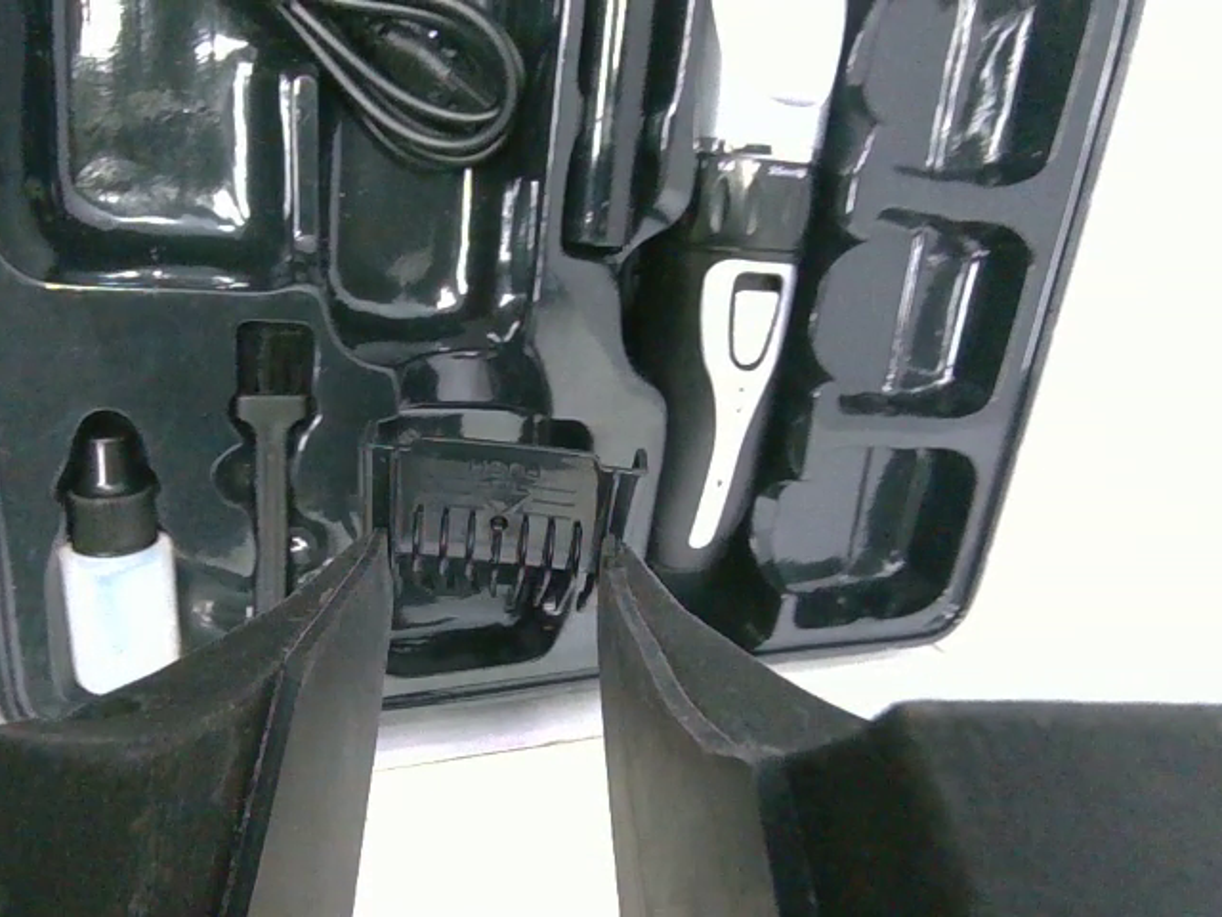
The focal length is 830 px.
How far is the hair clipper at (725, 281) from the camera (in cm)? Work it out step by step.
Actual size ≈ 3.7 cm
Edges: (643, 265), (793, 294)
Size in pixels = √((793 - 643)² + (294 - 265)²) = 153 px
Depth = focal length · actual size / size in pixels = 830 · 3.7 / 153 = 20.1 cm
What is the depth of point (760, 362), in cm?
20.1
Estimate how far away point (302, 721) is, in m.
0.085
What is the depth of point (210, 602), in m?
0.173
